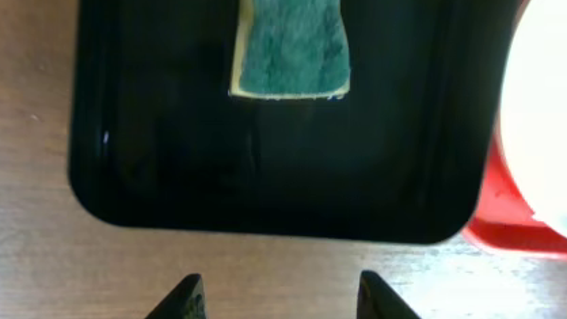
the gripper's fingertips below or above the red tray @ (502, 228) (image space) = Below
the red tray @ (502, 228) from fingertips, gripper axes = 12.9 cm right, 8.9 cm down, 14.0 cm forward
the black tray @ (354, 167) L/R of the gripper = Right
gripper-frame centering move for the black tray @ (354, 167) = 3.9 cm right, 4.7 cm down
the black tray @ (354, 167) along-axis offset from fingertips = 13.9 cm
